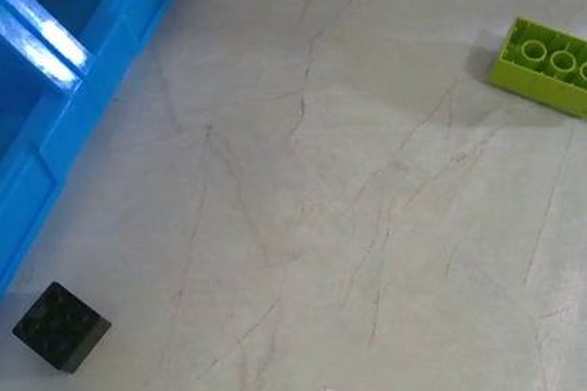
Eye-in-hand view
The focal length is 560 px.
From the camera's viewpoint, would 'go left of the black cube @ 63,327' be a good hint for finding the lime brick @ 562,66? no
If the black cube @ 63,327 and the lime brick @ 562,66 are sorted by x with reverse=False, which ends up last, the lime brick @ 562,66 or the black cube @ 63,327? the lime brick
